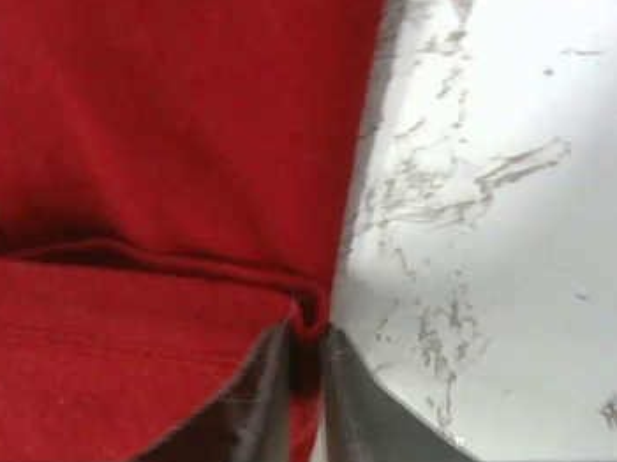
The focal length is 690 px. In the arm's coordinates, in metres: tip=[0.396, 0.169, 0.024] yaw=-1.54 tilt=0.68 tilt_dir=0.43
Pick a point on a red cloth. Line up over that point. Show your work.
Red cloth: at (60, 59)
Spot straight below the gripper: (315, 333)
Offset right in the picture ≈ -0.057 m
Offset up in the picture ≈ 0.061 m
Picture right, in the arm's axes = (cos(yaw), sin(yaw)) = (cos(-1.54), sin(-1.54)) = (0.031, -1.000)
Picture up, in the arm's axes = (-sin(yaw), cos(yaw)) = (1.000, 0.031)
Move = offset right × picture right + offset up × picture up = -0.057 × (0.031, -1.000) + 0.061 × (1.000, 0.031) = (0.059, 0.059) m
New position = tip + move = (0.396, 0.169) + (0.059, 0.059) = (0.455, 0.228) m
Distance to move = √(0.059² + 0.059²) = 0.083 m
Lined up to begin with (within 0.02 m)? 0.083 ≥ 0.02, so no
